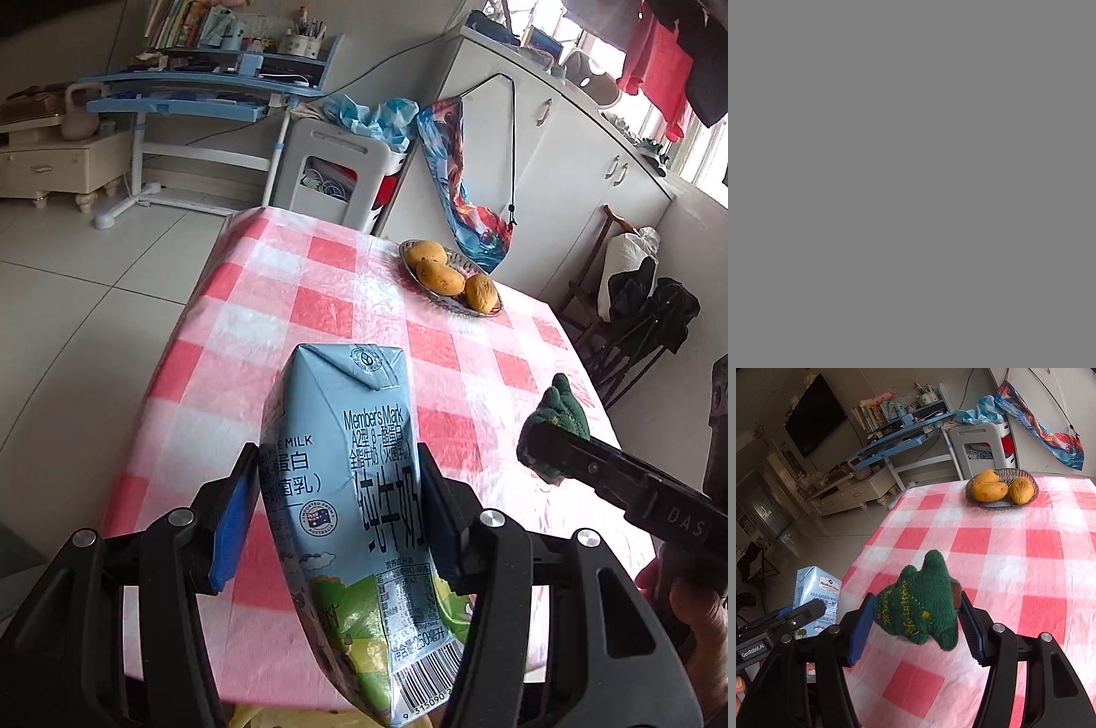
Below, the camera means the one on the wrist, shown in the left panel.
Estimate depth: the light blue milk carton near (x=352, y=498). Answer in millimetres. 92 millimetres
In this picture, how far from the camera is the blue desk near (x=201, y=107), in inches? 25.0 inches
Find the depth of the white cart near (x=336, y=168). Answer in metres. 1.050 metres
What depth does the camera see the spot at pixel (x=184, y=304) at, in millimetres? 847 millimetres
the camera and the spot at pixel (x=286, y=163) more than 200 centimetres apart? nope
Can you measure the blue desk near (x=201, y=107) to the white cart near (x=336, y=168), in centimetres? 52.3 centimetres
